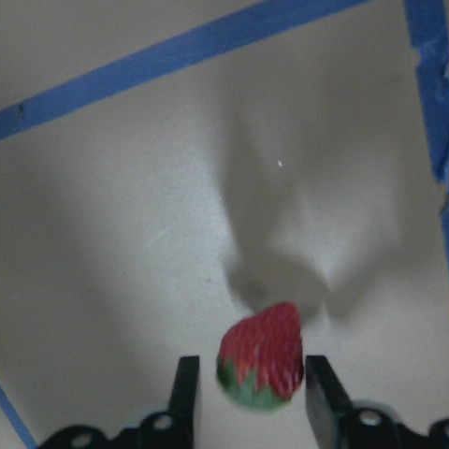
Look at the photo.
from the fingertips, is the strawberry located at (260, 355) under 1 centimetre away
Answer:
no
